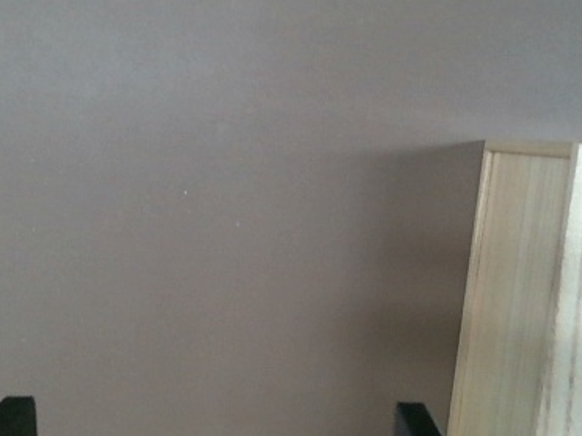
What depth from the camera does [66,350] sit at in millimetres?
667

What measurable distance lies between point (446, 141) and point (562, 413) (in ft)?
0.95

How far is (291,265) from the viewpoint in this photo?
0.66 meters

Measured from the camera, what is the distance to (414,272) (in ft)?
2.15

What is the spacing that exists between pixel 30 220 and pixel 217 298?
222mm

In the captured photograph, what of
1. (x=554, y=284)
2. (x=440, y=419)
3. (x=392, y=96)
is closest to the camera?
(x=554, y=284)

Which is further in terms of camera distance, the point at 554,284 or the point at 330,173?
the point at 330,173

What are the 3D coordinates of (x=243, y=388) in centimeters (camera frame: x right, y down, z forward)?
(-5.3, 18.8, 67.3)

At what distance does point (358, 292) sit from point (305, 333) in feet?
0.24

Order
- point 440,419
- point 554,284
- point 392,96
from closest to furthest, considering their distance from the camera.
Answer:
point 554,284
point 392,96
point 440,419

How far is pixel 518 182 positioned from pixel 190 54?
34.4cm

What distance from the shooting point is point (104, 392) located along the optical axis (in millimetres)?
673

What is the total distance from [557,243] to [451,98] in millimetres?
235

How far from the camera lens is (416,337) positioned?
0.67 m

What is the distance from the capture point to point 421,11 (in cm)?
62.2

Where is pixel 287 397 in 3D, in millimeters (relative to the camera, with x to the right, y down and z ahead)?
(-4, 198, 674)

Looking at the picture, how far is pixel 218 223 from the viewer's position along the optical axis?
0.65 meters

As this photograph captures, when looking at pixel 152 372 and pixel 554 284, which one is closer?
pixel 554 284

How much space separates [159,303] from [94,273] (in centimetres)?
7.8

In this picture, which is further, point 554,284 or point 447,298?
point 447,298

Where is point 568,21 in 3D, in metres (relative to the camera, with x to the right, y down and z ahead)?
(0.279, -0.199, 0.624)

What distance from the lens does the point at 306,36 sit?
24.58 inches

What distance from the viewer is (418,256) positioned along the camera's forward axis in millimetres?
654
